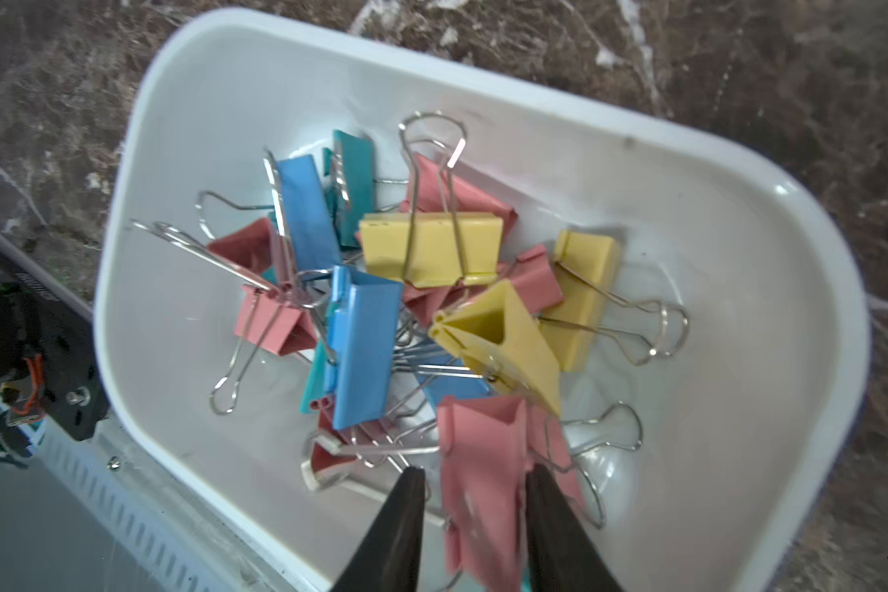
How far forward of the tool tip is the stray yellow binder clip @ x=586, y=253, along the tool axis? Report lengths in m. Approx. 0.061 metres
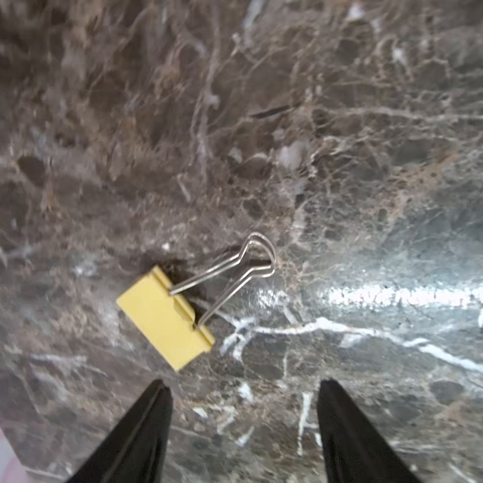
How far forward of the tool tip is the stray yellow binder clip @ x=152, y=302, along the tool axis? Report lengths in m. Approx. 0.053 metres
